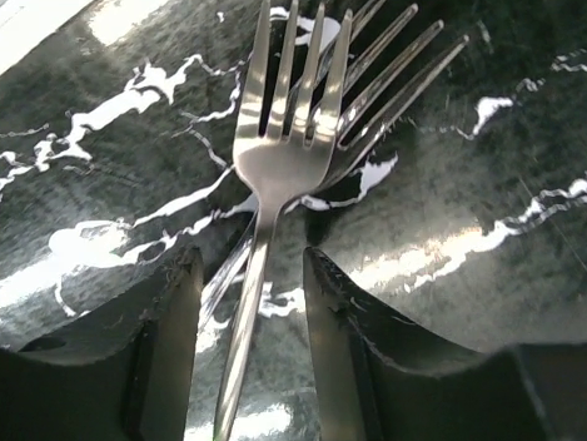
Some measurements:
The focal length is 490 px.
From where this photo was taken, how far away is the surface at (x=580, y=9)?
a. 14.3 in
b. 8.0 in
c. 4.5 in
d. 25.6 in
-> c. 4.5 in
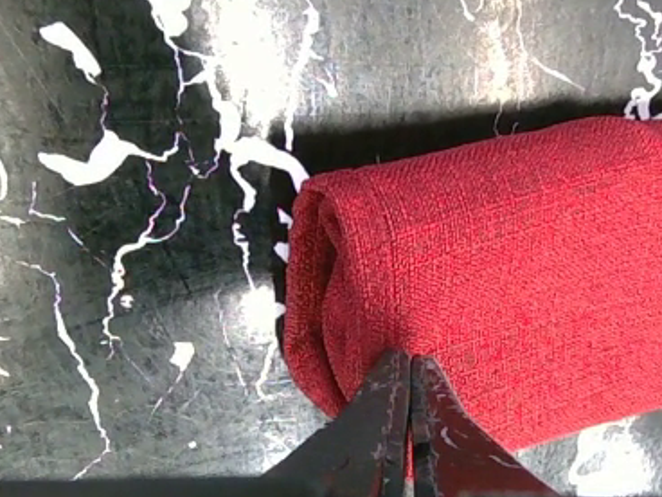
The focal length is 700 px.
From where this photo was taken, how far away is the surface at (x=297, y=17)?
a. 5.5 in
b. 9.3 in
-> a. 5.5 in
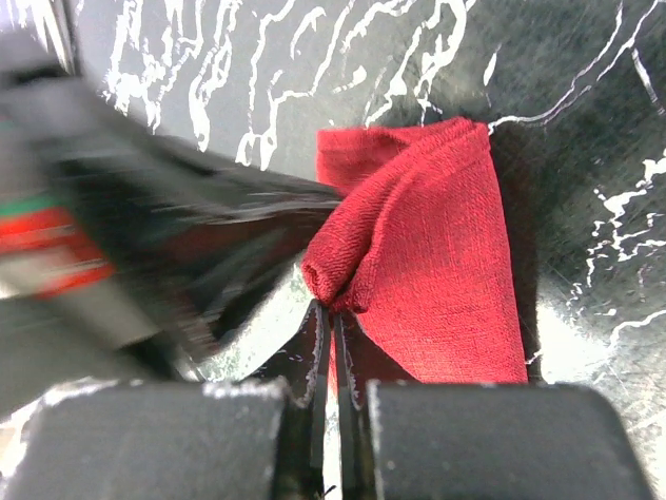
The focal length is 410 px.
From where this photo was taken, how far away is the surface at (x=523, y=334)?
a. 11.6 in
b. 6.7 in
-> b. 6.7 in
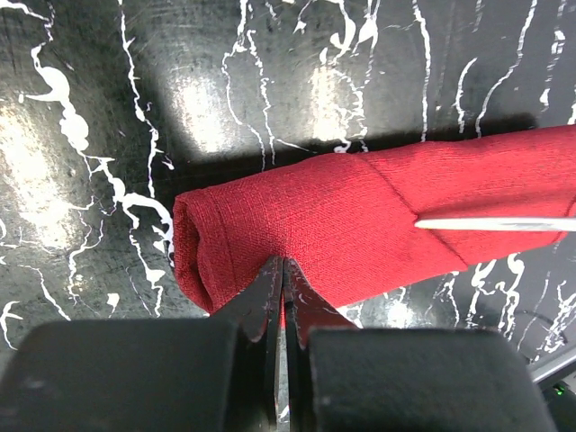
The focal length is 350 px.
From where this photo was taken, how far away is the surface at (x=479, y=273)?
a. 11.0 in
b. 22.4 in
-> a. 11.0 in
